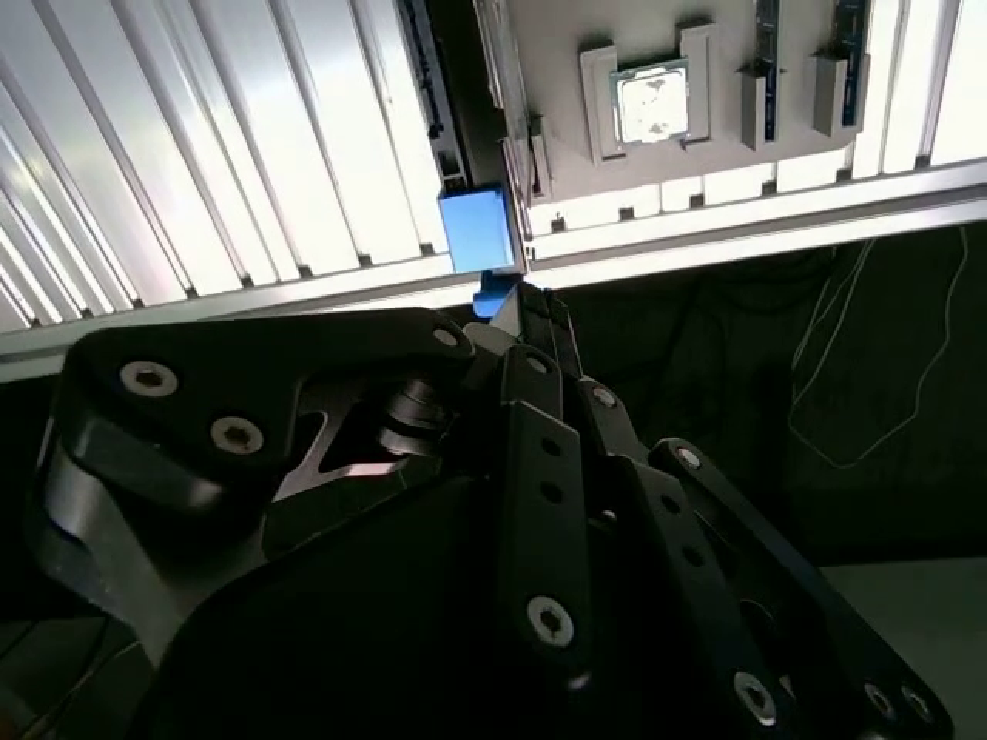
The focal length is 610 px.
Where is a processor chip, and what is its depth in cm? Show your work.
Location: (653, 93)
Opposite edges: (649, 66), (656, 141)
Apparent size = √((656 - 649)² + (141 - 66)²) = 75 px
Actual size ≈ 3.5 cm
Distance from the camera = focal length · actual size / apparent size = 610 · 3.5 / 75 = 28.5 cm
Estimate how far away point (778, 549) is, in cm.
10.5
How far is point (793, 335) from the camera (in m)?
1.338
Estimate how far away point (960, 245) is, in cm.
122.2
